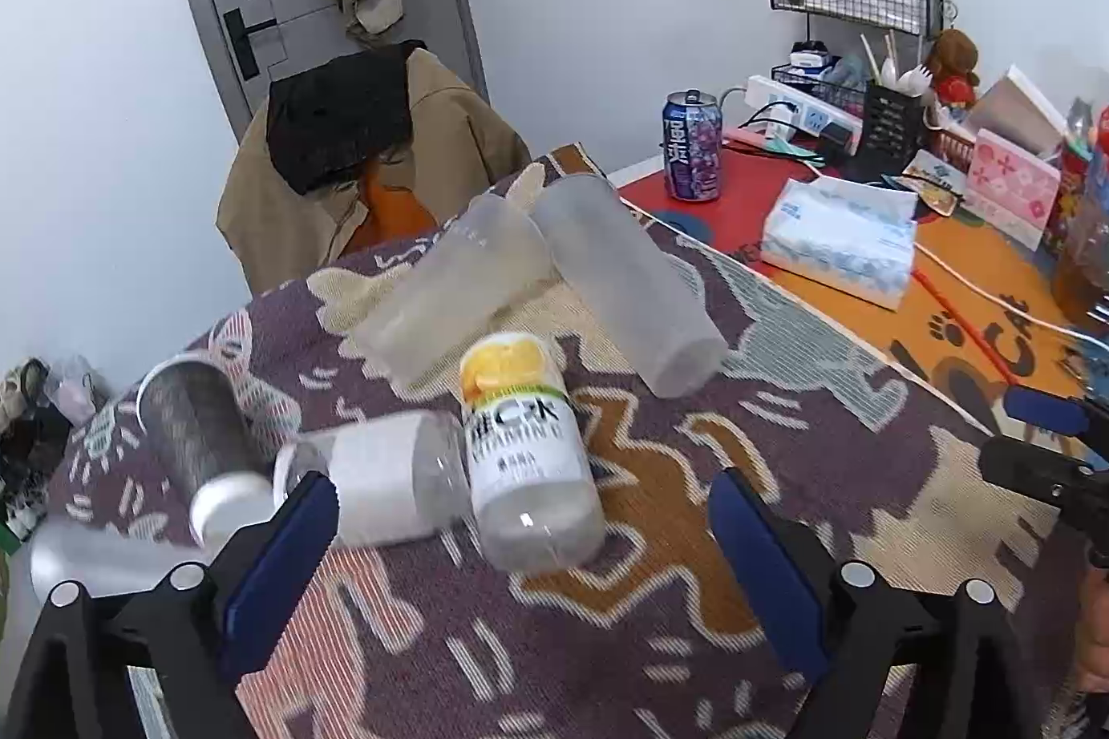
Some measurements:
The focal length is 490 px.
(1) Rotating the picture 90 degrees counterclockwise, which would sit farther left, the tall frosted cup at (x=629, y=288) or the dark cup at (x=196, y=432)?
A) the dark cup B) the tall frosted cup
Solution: B
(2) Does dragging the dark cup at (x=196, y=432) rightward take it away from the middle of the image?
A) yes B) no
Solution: B
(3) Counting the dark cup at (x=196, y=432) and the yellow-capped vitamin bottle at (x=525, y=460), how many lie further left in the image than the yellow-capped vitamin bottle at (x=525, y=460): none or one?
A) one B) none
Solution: A
